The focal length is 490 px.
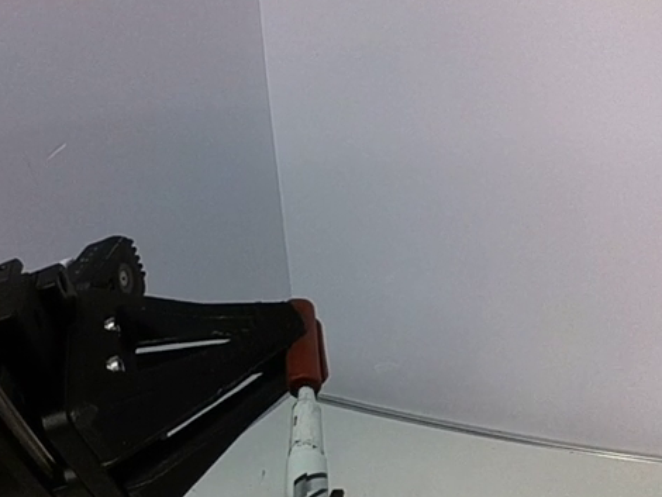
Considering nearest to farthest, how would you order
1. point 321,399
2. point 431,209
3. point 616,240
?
point 616,240 < point 431,209 < point 321,399

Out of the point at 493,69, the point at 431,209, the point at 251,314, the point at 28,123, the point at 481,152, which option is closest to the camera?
the point at 251,314

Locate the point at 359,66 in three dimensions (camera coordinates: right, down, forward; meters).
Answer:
(0.044, -0.263, 0.672)

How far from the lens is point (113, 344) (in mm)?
141

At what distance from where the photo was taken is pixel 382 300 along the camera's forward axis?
747mm

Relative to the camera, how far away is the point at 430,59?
615 millimetres

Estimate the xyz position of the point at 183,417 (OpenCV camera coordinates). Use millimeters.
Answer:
(-43, 50, 133)

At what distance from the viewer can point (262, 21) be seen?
741 mm

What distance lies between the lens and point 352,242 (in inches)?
29.69

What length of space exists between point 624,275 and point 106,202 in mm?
641

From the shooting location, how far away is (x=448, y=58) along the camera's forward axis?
1.973 ft

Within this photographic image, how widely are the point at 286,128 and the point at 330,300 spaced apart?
0.956ft

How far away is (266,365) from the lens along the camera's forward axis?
0.157 metres

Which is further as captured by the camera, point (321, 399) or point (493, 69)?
point (321, 399)

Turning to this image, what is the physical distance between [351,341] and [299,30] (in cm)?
51.1

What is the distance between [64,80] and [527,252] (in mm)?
602

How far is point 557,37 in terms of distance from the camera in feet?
1.701

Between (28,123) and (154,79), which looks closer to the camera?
(28,123)

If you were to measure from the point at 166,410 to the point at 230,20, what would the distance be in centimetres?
69.0

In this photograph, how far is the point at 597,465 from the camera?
1.756ft

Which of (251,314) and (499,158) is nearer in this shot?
(251,314)

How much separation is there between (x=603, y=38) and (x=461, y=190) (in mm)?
278

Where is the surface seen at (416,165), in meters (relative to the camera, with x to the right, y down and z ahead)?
(0.119, -0.116, 0.665)
